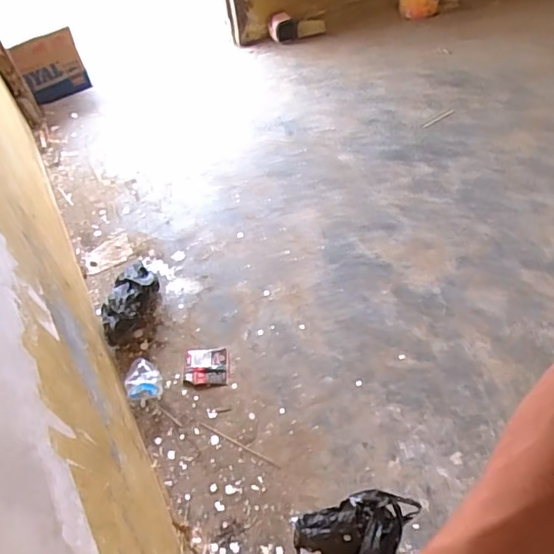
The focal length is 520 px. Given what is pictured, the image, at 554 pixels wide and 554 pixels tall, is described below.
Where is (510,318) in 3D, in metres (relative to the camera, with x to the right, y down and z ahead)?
(0.521, 0.092, 1.184)

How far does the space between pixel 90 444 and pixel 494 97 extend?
1577 millimetres

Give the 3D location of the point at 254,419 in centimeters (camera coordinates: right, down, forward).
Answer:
(-4.6, 29.4, 109.7)

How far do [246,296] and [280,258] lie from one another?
0.462 ft

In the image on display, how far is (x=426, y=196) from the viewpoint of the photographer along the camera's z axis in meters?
1.41

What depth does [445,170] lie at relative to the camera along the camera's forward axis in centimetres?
146.1

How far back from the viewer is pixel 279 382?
113.8 centimetres

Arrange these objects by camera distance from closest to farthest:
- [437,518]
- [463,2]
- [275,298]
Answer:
1. [437,518]
2. [275,298]
3. [463,2]

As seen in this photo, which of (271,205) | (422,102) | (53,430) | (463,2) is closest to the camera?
(53,430)

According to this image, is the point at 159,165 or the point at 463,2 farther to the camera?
the point at 463,2

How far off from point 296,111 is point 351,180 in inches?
13.88

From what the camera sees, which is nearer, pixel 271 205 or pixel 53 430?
pixel 53 430

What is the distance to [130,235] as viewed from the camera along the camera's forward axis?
139.3 cm

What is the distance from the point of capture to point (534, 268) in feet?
4.12

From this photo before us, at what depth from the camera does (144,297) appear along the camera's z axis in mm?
1199

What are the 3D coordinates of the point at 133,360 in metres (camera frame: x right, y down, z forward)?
(-0.319, 0.186, 1.164)

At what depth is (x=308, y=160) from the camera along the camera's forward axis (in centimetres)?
150.9

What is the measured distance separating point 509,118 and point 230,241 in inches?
37.68

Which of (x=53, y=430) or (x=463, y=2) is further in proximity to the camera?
(x=463, y=2)

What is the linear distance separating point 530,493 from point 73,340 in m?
0.72

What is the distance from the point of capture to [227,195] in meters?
1.46

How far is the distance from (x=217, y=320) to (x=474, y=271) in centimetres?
63.1

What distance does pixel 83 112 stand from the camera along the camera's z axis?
1715mm
